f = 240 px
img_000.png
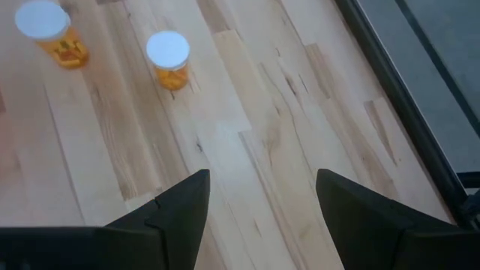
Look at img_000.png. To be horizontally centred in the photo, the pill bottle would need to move right.
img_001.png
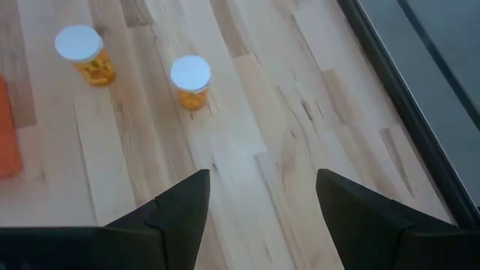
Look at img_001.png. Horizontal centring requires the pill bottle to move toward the right.
